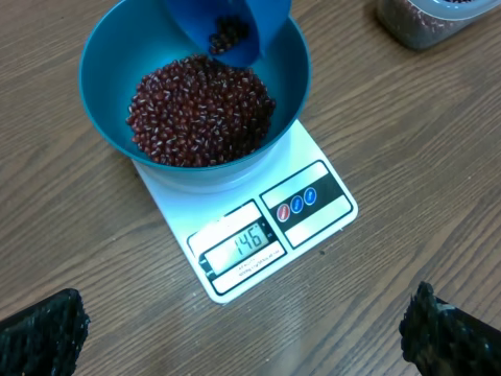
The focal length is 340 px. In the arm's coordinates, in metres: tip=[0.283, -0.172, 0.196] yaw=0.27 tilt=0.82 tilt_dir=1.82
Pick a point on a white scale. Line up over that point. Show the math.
White scale: at (190, 213)
Spot straight below the gripper: (242, 314)
Error right in the picture ≈ -0.047 m
Error up in the picture ≈ 0.081 m
Picture right, in the arm's axes = (cos(yaw), sin(yaw)) = (cos(0.27), sin(0.27)) = (0.964, 0.267)
Picture up, in the arm's axes = (-sin(yaw), cos(yaw)) = (-0.267, 0.964)
Move = error right * picture right + error up * picture up = -0.047 * (0.964, 0.267) + 0.081 * (-0.267, 0.964) = (-0.067, 0.066) m
Target = tip + move = (0.283, -0.172) + (-0.067, 0.066) = (0.216, -0.106) m
Length of the move = sqrt((-0.067)^2 + 0.066^2) = 0.094 m
Lined up already (within 0.02 m)? 0.094 >= 0.02, so no
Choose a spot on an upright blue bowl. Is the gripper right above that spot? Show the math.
Upright blue bowl: at (106, 99)
Spot straight below the gripper: (242, 314)
Error right in the picture ≈ -0.111 m
Error up in the picture ≈ 0.155 m
Picture right, in the arm's axes = (cos(yaw), sin(yaw)) = (cos(0.27), sin(0.27)) = (0.964, 0.267)
Picture up, in the arm's axes = (-sin(yaw), cos(yaw)) = (-0.267, 0.964)
Move = error right * picture right + error up * picture up = -0.111 * (0.964, 0.267) + 0.155 * (-0.267, 0.964) = (-0.148, 0.120) m
Target = tip + move = (0.283, -0.172) + (-0.148, 0.120) = (0.135, -0.052) m
Length of the move = sqrt((-0.148)^2 + 0.120^2) = 0.191 m
Lined up (within 0.02 m)? 0.191 >= 0.02, so no
